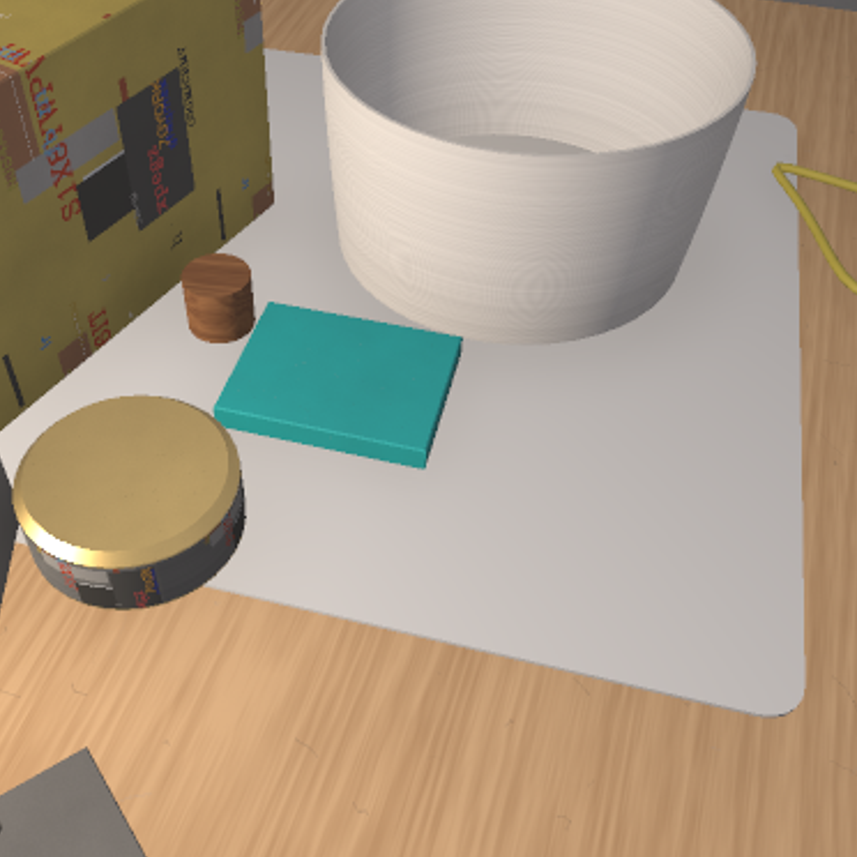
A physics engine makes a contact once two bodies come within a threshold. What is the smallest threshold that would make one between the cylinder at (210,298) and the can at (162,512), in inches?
2.6 inches
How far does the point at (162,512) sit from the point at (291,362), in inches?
4.4 inches
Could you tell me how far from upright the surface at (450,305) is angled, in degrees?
5 deg
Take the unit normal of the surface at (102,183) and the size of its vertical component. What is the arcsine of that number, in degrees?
0 deg
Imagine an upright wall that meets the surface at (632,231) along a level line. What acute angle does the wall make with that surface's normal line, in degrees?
86 deg
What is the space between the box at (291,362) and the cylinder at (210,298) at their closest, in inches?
0.2 inches
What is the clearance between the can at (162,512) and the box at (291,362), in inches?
0.7 inches
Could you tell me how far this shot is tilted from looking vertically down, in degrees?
43 deg
